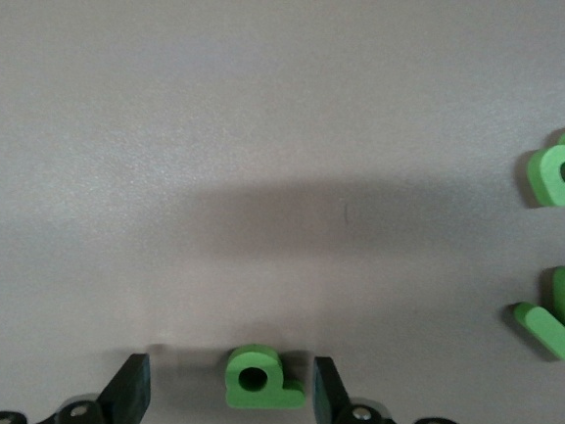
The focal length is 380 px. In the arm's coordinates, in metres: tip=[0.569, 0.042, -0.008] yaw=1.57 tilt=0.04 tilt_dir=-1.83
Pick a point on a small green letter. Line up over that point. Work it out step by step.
Small green letter: at (261, 378)
Spot straight below the gripper: (230, 382)
Error right in the picture ≈ 0.013 m
Error up in the picture ≈ 0.004 m
Picture right, in the arm's axes = (cos(yaw), sin(yaw)) = (cos(1.57), sin(1.57)) = (0.001, 1.000)
Picture up, in the arm's axes = (-sin(yaw), cos(yaw)) = (-1.000, 0.001)
Move = error right · picture right + error up · picture up = 0.013 · (0.001, 1.000) + 0.004 · (-1.000, 0.001) = (-0.004, 0.013) m
Target = tip + move = (0.569, 0.042) + (-0.004, 0.013) = (0.565, 0.055) m
Length of the move = √((-0.004)² + 0.013²) = 0.014 m
Lined up already (within 0.02 m)? 0.014 < 0.02, so yes
